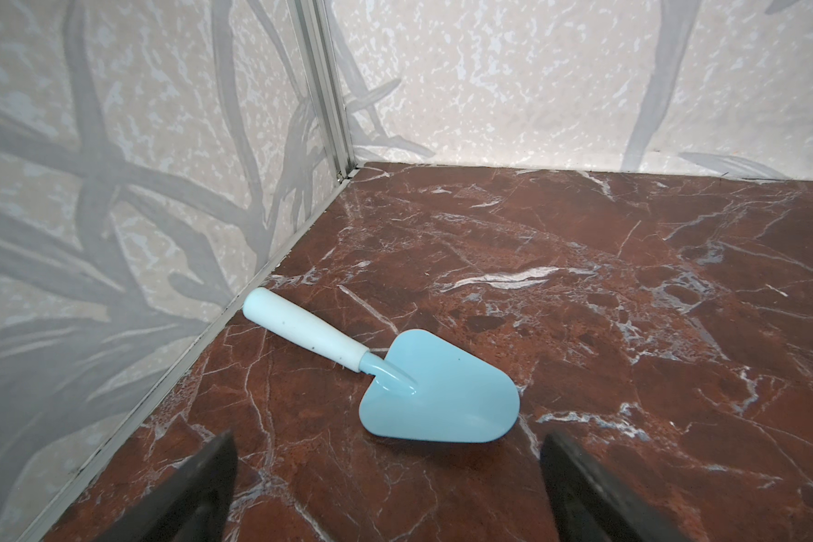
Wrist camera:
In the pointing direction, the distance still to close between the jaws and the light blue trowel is 3 inches.
